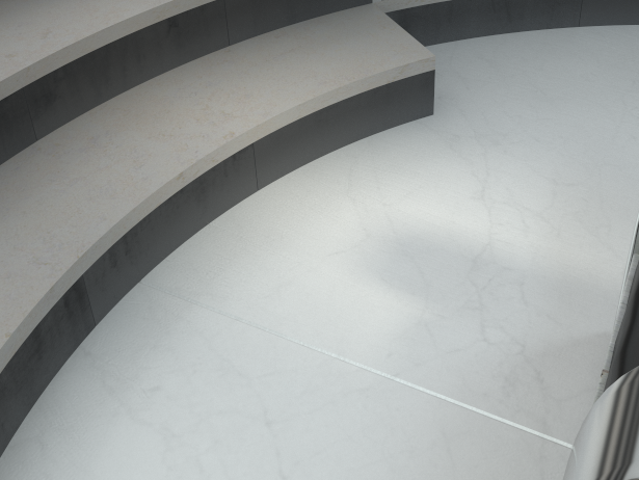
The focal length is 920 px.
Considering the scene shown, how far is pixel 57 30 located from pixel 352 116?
0.71 m

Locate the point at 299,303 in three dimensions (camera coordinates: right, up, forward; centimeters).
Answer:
(-4, -13, 186)

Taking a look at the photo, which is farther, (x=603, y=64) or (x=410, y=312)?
(x=603, y=64)

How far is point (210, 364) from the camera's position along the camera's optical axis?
1745 millimetres

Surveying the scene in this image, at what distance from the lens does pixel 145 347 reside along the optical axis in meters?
1.79

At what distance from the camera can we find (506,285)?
73.5 inches

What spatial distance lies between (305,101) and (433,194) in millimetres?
366

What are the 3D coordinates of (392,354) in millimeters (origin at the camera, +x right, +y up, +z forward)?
(137, -214, 1739)

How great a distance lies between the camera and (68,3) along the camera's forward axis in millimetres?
2172

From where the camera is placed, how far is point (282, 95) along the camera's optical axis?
2.15 m

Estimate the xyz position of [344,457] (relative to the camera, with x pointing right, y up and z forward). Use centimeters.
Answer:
(4, -36, 157)

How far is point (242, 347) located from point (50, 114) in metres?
0.70

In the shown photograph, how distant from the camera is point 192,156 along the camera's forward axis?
1.97 m

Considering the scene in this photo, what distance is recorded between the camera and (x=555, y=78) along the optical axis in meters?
2.50

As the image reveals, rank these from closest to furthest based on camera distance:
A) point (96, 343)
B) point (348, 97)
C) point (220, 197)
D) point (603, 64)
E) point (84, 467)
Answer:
point (84, 467)
point (96, 343)
point (220, 197)
point (348, 97)
point (603, 64)

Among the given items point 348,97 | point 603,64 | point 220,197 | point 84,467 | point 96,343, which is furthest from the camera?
point 603,64

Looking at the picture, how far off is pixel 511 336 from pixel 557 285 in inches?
7.1

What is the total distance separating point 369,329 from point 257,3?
3.21ft

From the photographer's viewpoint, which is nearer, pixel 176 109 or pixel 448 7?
pixel 176 109

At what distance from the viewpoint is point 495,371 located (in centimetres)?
169

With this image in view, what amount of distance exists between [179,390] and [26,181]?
567 millimetres

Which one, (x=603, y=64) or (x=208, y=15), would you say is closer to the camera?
(x=208, y=15)

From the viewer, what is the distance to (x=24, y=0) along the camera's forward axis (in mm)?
2192
